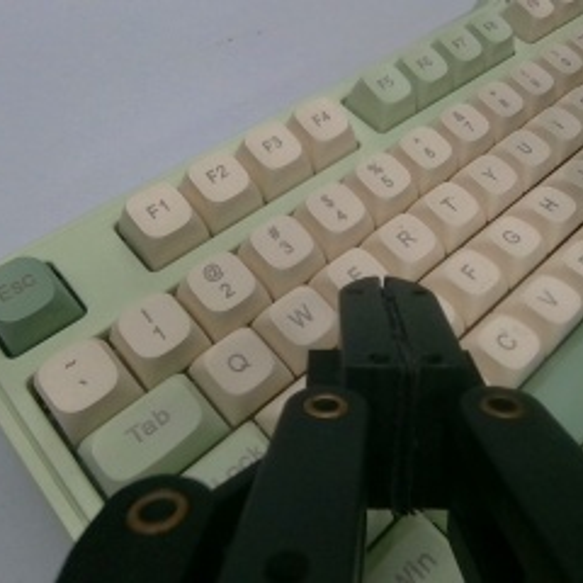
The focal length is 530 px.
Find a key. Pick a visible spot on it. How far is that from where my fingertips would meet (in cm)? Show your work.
Where the fingertips would meet: at (370, 327), depth ≈ 11.4 cm
Key: at (88, 387), depth ≈ 11.2 cm
Ahead = object depth - fingertip depth = 11.2 - 11.4 = -0.2 cm
Right of the fingertips ≈ -6.0 cm
Down from the fingertips ≈ 1.3 cm
Distance = √(ahead² + right² + down²) = √((-0.2)² + (-6.0)² + 1.3²) = 6.1 cm
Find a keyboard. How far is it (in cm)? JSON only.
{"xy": [431, 176], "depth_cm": 15.8}
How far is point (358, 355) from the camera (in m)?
0.075
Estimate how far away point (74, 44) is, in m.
0.242
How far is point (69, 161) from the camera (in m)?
0.199
